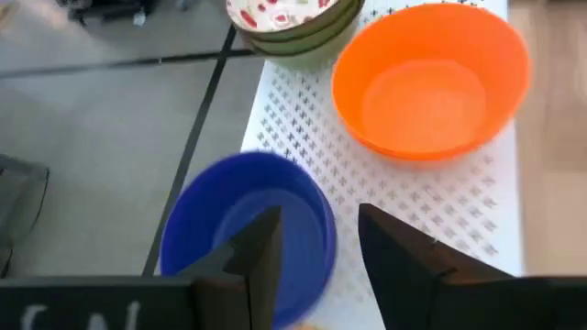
Prompt: Would the hand remain short of the orange mini bowl at (x=431, y=76) following a 300 mm forward move along its axis? (yes/no)
Response: no

Prompt: How far to the left or right of where the gripper is pointing is the orange mini bowl at (x=431, y=76)? No need to be exact.
Response: 100 mm right

Prompt: What's the approach-axis offset to the blue bowl at (x=253, y=181) from the fingertips? No need to be exact.
Response: 131 mm

Prompt: Up or down relative to the camera picture to get the arm pointing at the orange mini bowl at (x=431, y=76)?
Response: up

Prompt: how much to nudge the hand left or right for the blue bowl at (x=253, y=181)
No need to be exact.
Response: 46 mm left

